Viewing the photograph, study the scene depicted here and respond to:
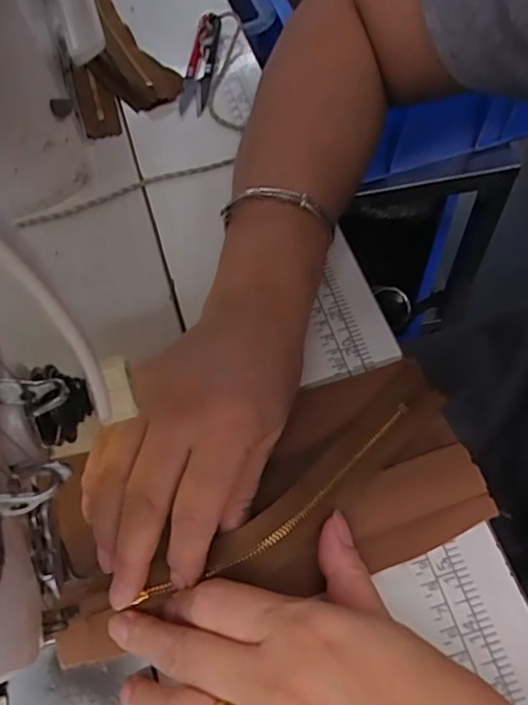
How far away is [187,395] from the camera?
23.7 centimetres

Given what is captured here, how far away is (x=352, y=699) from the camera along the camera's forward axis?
0.596 feet

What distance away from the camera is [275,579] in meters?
0.251

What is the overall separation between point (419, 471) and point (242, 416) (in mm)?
97

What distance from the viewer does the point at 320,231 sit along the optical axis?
1.024 feet

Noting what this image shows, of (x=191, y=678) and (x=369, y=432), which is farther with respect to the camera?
(x=369, y=432)

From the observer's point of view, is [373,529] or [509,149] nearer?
[373,529]

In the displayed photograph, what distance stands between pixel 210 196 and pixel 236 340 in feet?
0.544

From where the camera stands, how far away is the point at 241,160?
35.2 centimetres

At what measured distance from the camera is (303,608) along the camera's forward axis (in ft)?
0.670

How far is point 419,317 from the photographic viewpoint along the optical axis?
808mm

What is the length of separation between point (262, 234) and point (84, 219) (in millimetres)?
147

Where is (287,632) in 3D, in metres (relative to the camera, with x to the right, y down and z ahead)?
(0.009, 0.101, 0.197)

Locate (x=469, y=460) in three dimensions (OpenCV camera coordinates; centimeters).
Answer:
(9.7, 5.1, 26.6)

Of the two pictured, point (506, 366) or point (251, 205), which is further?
point (506, 366)

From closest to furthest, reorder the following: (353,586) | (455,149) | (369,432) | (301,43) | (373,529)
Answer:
(353,586)
(373,529)
(369,432)
(301,43)
(455,149)

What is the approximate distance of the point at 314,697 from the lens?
0.183 m

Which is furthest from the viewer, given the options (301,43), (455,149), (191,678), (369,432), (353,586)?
(455,149)

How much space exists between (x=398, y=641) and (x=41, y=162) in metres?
0.335

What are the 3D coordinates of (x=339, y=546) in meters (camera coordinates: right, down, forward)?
(0.034, 0.087, 0.250)

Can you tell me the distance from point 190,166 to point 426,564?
0.968ft

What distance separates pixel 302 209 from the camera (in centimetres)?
30.1

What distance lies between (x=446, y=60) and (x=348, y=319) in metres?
0.148
